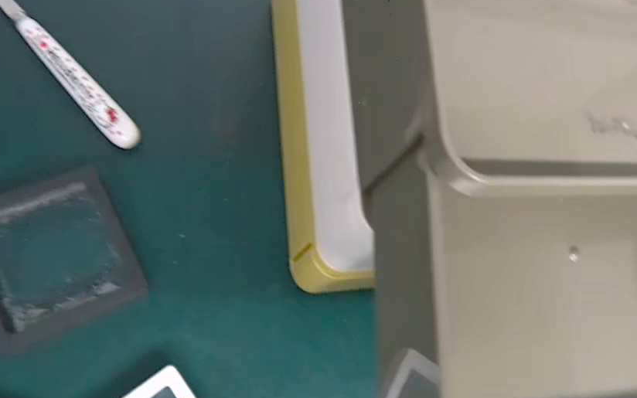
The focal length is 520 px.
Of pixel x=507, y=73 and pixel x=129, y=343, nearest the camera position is pixel x=507, y=73.
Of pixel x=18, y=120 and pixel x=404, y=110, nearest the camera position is pixel x=404, y=110.
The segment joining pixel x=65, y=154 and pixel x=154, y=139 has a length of 44 millimetres.
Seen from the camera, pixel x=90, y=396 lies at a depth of 290 millimetres.
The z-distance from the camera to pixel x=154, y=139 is 332 millimetres.
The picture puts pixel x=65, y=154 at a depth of 319 millimetres.
